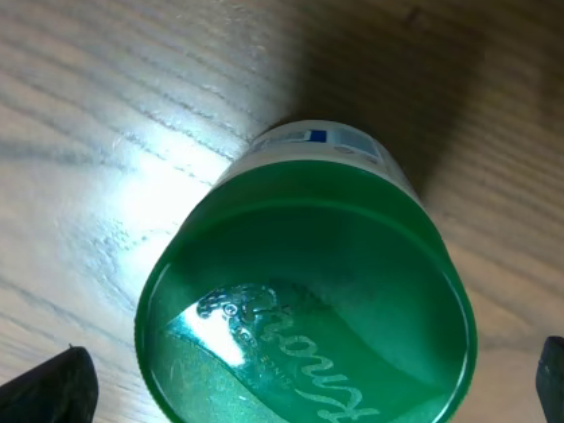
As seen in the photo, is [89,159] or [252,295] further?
[89,159]

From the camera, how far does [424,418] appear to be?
0.277 feet

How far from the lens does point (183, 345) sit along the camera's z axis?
84 millimetres

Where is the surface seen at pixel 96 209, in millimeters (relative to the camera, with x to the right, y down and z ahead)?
(-70, -1, 169)

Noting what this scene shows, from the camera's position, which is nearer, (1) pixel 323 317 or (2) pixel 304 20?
(1) pixel 323 317

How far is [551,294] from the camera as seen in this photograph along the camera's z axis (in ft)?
0.533

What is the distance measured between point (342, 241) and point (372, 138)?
0.077 metres

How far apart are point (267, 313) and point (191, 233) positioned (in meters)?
0.020

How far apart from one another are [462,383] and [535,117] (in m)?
0.102

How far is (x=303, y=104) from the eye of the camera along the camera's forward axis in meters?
0.148

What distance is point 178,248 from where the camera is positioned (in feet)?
0.261

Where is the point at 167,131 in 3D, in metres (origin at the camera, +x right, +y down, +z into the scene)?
(-0.040, -0.028, 0.156)

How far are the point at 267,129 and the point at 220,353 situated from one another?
0.088 m

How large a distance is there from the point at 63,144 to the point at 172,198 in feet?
0.139

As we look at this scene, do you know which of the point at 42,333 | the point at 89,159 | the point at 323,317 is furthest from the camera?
the point at 42,333

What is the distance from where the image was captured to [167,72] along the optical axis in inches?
5.88

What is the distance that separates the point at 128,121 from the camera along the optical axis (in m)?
0.156

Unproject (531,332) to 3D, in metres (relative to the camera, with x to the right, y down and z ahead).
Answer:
(0.101, 0.049, 0.169)

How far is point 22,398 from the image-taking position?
0.248 feet

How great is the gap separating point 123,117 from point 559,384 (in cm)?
14.8

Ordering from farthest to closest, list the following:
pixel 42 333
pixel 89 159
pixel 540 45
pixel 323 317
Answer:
pixel 42 333 → pixel 89 159 → pixel 540 45 → pixel 323 317

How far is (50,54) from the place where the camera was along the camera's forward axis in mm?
151

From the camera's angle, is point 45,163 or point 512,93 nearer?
point 512,93
